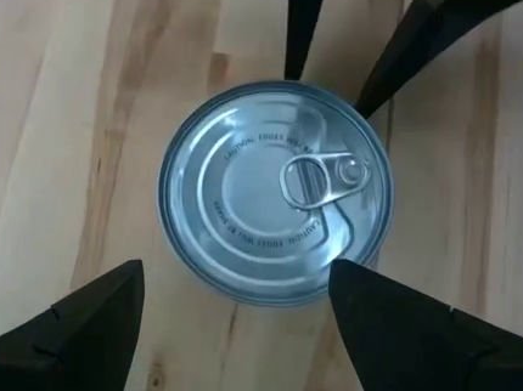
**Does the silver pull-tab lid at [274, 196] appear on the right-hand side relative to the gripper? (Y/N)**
Y

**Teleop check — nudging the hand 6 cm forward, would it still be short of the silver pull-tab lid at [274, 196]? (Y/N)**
N

